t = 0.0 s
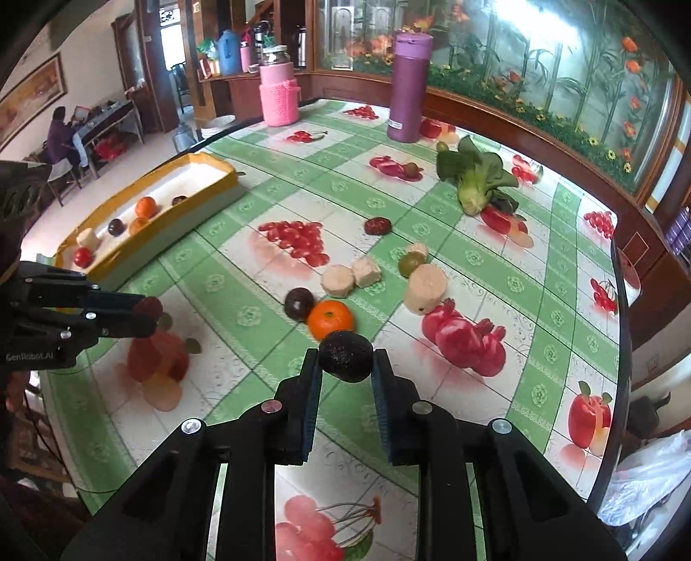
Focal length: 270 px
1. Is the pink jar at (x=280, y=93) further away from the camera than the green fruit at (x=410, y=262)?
Yep
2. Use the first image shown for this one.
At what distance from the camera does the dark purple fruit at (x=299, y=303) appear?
I'd say 20.9 cm.
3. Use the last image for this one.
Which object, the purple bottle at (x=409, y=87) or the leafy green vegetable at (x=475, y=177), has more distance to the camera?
Farther: the purple bottle
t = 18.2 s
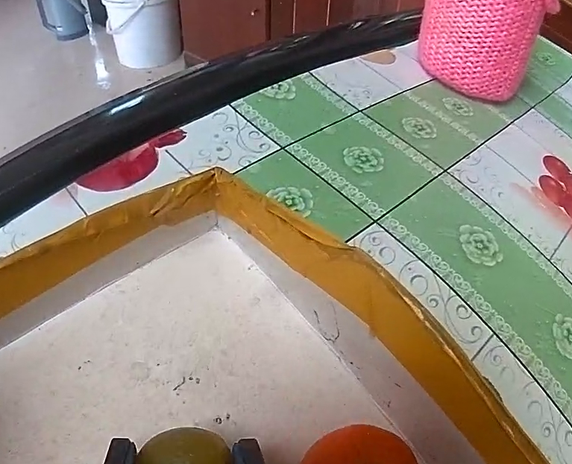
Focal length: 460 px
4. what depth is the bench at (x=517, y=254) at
Roughly 19.3 cm from the viewpoint.
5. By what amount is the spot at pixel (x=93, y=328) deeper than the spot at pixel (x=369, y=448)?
Approximately 4.0 cm.
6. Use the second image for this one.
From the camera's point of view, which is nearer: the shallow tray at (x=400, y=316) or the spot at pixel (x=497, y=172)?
Closer: the shallow tray at (x=400, y=316)
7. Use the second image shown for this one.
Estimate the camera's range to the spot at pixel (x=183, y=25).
Looks like 152.0 cm.
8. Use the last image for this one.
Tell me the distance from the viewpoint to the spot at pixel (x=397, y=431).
It's roughly 13.2 cm from the lens.
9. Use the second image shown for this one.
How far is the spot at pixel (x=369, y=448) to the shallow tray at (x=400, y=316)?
My estimate is 3.4 cm.
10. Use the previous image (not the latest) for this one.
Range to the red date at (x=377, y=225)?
It's 27.1 cm away.
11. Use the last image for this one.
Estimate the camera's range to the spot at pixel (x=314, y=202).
Approximately 19.5 cm.
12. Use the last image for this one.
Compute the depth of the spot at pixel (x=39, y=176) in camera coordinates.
It's roughly 18.4 cm from the lens.
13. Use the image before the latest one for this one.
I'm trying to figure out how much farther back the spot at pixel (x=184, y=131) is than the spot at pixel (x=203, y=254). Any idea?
It's 148.3 cm deeper.
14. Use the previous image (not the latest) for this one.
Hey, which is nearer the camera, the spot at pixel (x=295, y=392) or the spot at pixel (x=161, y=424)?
Pretty sure it's the spot at pixel (x=295, y=392).
